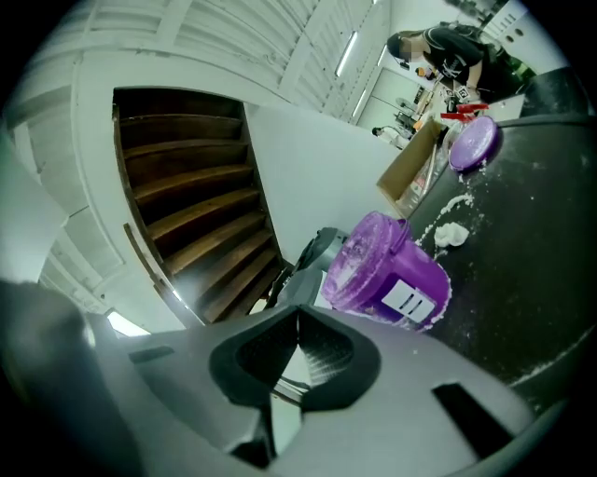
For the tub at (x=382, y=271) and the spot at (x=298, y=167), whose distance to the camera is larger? The spot at (x=298, y=167)
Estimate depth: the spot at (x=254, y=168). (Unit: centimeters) ~146.5 cm
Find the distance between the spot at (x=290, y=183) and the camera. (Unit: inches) ~57.9 in
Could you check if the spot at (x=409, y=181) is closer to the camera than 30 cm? No
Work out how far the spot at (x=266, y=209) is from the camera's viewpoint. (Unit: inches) ~65.9 in
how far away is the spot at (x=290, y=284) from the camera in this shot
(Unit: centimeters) ~56.0 cm
